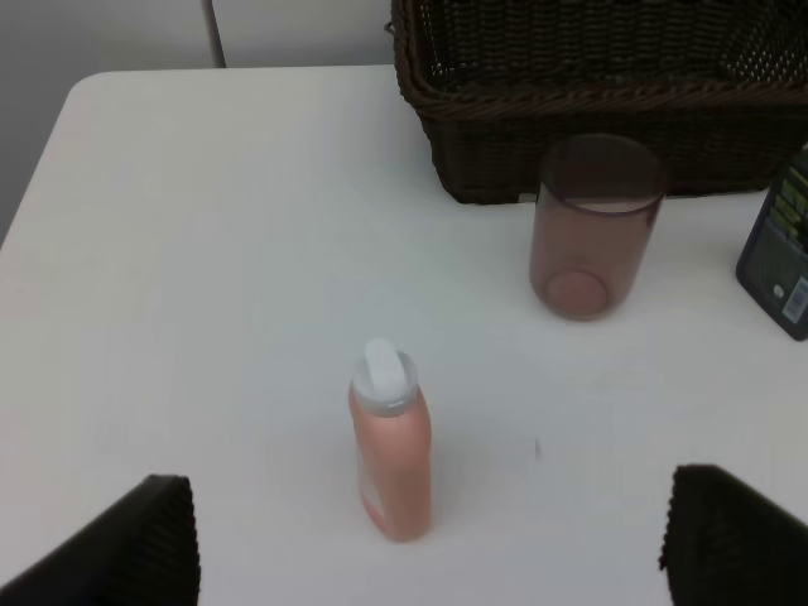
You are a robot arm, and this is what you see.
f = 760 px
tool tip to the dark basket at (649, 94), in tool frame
right by 140mm, up by 13mm, forward by 366mm
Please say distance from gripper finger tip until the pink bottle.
187mm
